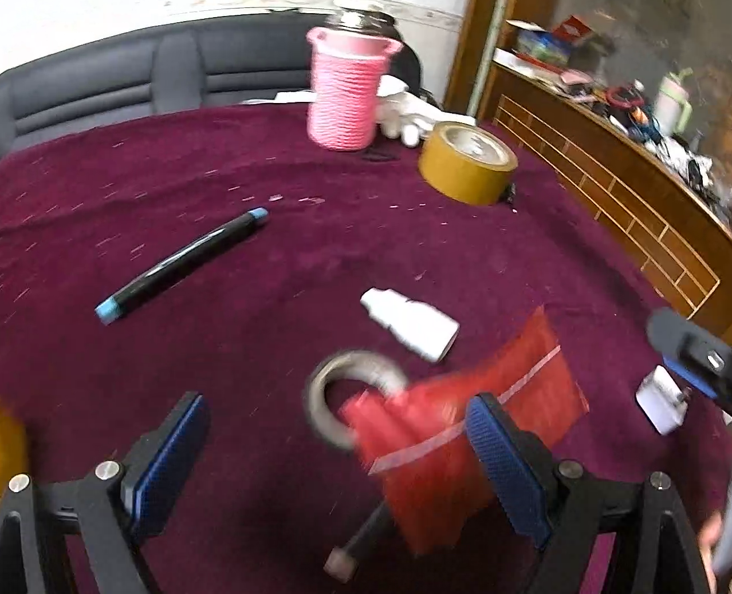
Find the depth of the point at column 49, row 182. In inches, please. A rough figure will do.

11

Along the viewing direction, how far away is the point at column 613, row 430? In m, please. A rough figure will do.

0.20

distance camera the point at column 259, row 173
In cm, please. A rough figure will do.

33

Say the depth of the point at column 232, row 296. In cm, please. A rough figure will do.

22

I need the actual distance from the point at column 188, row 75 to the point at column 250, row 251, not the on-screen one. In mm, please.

1122

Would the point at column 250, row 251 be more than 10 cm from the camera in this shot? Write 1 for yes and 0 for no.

1

